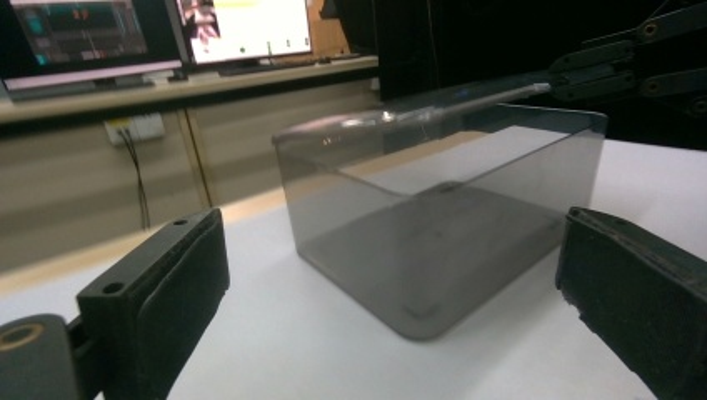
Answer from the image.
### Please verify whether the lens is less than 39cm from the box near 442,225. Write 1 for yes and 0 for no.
1

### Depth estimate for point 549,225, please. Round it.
27cm

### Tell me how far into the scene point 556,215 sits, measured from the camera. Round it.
27cm

